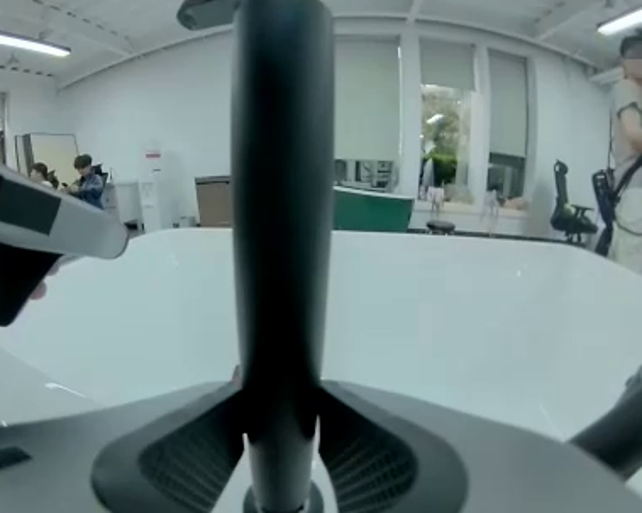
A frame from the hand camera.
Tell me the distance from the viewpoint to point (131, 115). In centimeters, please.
It's about 274.1 cm away.
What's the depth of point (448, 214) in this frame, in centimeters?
It's 313.0 cm away.
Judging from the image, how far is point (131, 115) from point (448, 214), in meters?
They're about 4.521 m apart.
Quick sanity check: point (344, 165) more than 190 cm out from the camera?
Yes
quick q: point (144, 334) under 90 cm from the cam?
Yes
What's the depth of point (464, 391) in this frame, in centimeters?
75.1 cm from the camera.
